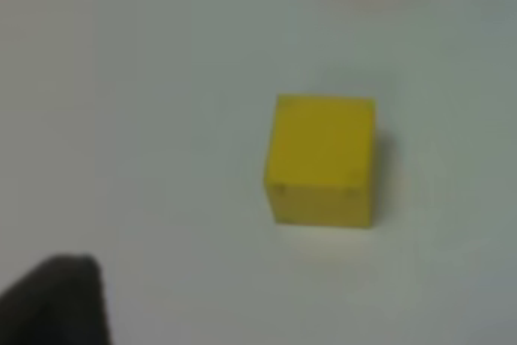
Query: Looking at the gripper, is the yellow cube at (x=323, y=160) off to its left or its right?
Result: It's left for the yellow cube at (x=323, y=160).
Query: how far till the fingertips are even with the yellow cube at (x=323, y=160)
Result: About 8.7 in.
